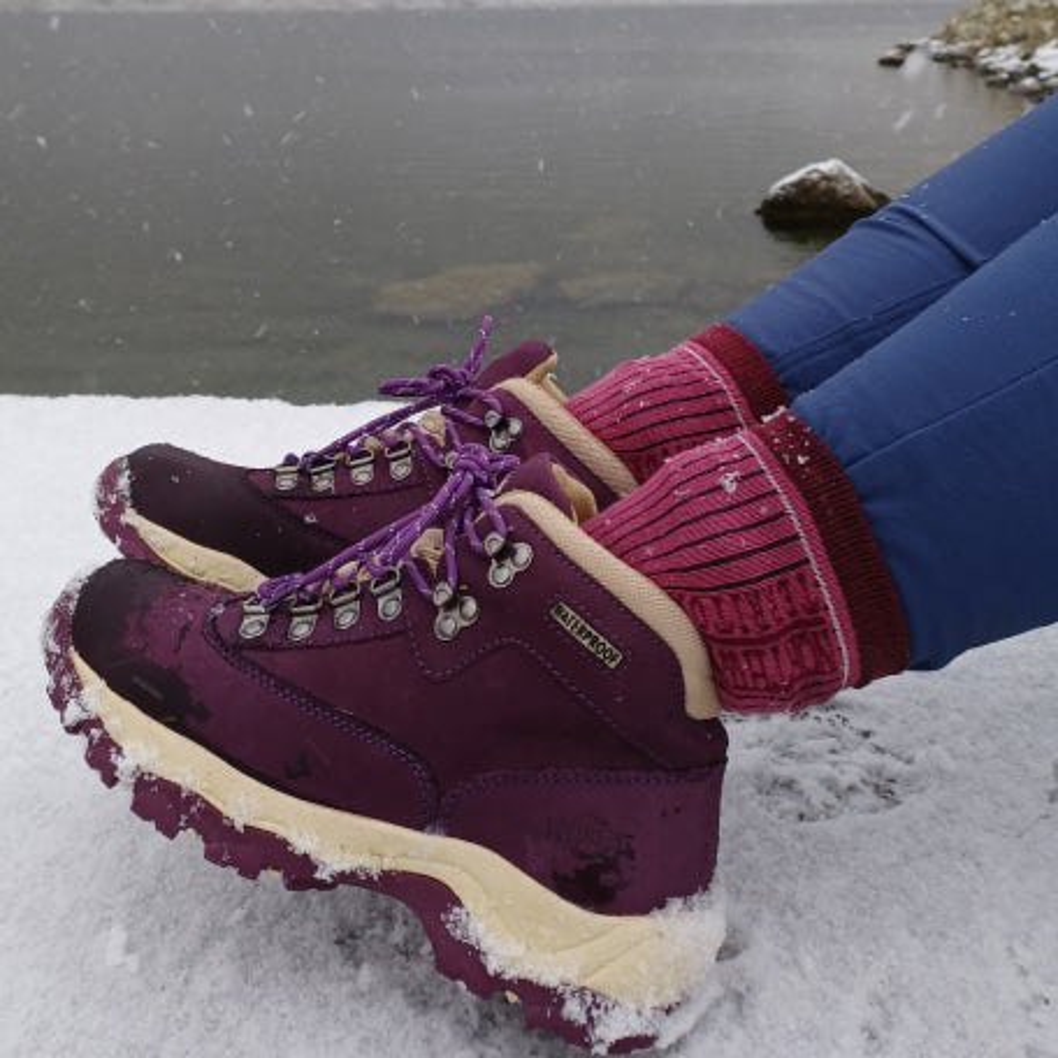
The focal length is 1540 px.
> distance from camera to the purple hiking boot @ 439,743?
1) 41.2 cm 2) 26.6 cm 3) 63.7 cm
3
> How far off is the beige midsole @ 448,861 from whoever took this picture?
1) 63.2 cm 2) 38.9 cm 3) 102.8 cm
1
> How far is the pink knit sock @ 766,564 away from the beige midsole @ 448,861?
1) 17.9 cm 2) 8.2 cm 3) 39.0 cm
1
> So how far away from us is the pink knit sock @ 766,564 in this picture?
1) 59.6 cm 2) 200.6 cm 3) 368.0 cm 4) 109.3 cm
1
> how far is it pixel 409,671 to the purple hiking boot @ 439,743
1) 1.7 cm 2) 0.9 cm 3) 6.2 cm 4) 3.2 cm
4
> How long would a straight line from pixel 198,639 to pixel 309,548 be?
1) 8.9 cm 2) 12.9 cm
2
